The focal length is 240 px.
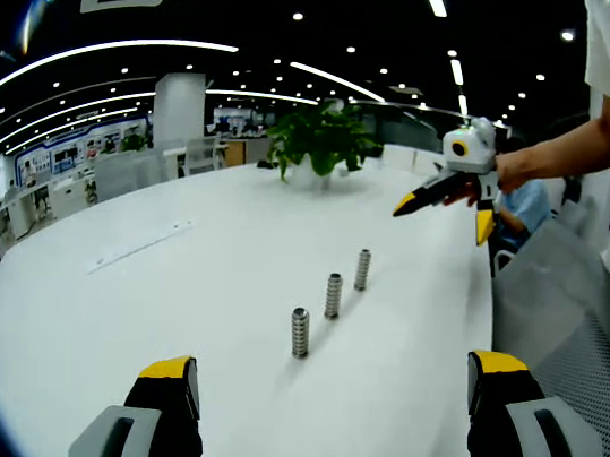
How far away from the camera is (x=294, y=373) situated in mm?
193

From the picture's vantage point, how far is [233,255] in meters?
0.394

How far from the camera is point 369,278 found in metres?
0.339

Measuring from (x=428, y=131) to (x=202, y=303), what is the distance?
6.038 m

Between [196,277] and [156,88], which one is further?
[156,88]

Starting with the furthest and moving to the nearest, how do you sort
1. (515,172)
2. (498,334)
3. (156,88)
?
(156,88), (515,172), (498,334)

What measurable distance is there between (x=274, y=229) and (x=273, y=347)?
299 millimetres

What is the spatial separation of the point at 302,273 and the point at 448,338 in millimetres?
223

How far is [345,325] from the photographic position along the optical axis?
0.254m

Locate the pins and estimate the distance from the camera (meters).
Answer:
[333, 296], 0.249 meters

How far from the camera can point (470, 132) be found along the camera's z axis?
26.4 cm

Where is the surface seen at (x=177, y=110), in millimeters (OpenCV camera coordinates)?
(-3025, -2787, 4529)

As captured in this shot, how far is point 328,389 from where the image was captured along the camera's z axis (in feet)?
0.580

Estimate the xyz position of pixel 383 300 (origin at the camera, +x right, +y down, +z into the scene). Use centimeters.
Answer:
(10.3, 9.5, 29.4)

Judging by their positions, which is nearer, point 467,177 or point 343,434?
point 343,434

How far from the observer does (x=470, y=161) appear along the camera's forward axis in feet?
0.921

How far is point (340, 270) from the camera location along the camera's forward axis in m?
0.358

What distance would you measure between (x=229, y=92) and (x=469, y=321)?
7.027m
